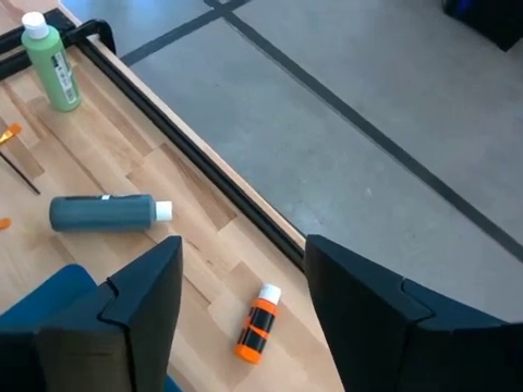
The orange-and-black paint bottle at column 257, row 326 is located 375 mm from the end effector's fingertips.
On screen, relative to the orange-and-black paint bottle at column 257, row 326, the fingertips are higher.
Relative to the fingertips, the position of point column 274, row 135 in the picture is higher.
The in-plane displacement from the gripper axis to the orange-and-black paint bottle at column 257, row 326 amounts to 38 mm to the right and 262 mm down.
